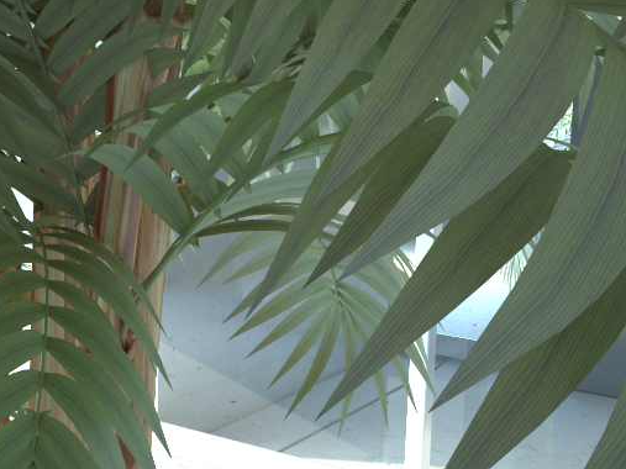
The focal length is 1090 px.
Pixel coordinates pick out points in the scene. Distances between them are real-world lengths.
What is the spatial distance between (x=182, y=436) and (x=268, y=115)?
1.84m

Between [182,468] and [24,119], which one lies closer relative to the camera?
[24,119]

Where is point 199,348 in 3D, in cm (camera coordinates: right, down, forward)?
(-21, 21, 205)

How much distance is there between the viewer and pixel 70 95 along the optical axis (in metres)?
0.50

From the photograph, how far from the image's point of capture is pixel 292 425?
1962mm

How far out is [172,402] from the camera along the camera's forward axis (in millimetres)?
2096

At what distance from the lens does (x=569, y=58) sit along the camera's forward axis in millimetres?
206

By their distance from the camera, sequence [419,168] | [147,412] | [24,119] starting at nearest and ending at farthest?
1. [419,168]
2. [147,412]
3. [24,119]

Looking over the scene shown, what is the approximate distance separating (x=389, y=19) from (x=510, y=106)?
0.04 meters

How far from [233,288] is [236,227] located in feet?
4.58

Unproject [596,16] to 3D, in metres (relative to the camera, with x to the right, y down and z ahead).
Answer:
(0.13, -0.10, 0.50)

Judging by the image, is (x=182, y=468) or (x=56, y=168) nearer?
(x=56, y=168)

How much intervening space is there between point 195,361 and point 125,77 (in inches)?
63.1

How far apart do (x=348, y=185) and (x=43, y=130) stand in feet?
0.91

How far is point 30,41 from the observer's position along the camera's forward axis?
0.47 metres

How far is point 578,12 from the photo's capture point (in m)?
0.23

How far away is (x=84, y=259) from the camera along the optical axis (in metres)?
0.48

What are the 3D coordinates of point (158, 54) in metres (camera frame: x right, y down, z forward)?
(-0.07, -0.08, 0.48)

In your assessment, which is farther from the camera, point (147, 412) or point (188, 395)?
point (188, 395)

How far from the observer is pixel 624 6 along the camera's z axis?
239 millimetres

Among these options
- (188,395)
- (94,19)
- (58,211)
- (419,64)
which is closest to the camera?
(419,64)

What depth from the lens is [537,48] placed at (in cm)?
21
